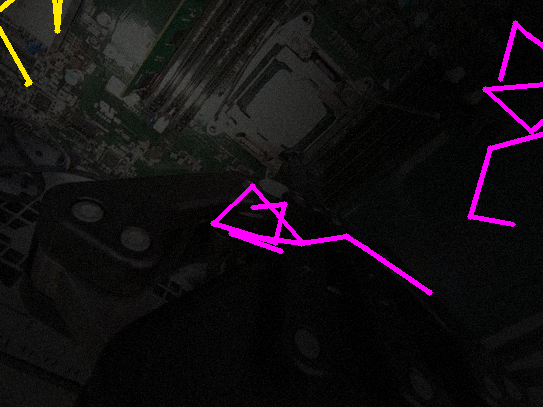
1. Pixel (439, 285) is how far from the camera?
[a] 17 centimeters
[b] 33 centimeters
[a]
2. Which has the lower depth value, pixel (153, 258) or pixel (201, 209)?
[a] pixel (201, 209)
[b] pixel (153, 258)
[b]
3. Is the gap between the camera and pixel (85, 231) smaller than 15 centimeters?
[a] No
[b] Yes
[b]
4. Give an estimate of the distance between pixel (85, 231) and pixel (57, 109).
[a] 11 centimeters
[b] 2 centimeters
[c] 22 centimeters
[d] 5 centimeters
[c]
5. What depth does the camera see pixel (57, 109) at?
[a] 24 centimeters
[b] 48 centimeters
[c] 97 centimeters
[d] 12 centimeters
[a]
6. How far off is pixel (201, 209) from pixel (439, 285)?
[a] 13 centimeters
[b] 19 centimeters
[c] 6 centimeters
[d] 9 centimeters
[a]
